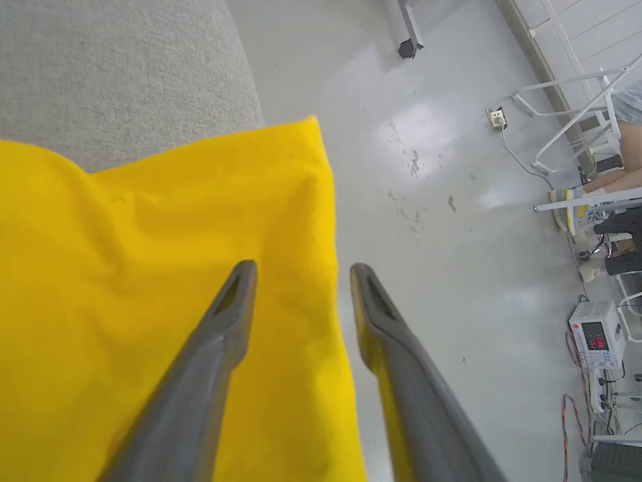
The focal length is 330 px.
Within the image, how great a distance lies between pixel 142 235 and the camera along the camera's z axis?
148mm

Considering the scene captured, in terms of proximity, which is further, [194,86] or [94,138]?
[194,86]

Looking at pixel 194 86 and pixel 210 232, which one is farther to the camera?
pixel 194 86

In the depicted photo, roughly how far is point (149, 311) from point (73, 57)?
0.443 ft

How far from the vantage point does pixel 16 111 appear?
12.9cm

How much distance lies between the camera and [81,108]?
0.492 ft

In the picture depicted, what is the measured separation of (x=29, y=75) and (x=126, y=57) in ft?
0.181

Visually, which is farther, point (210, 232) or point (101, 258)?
point (210, 232)

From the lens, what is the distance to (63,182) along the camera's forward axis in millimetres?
130

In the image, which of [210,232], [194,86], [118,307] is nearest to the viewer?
[118,307]

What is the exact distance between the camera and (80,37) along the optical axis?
158 mm

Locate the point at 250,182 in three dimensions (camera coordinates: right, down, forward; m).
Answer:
(-0.035, -0.029, 0.165)

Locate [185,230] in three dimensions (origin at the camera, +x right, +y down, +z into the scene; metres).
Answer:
(-0.065, -0.005, 0.155)

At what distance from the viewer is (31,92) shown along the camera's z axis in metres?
0.135

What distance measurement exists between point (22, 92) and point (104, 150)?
0.132 ft

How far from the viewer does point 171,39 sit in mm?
205

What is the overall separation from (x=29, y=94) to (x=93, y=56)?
0.141ft

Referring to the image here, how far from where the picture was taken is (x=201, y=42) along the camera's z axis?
0.226 metres

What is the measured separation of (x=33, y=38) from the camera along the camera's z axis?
0.141 meters

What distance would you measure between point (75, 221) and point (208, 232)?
0.057m

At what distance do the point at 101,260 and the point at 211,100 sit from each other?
0.135 m

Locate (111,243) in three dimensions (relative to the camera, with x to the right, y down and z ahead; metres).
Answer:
(-0.093, 0.001, 0.138)

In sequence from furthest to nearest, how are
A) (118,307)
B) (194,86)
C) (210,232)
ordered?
(194,86), (210,232), (118,307)
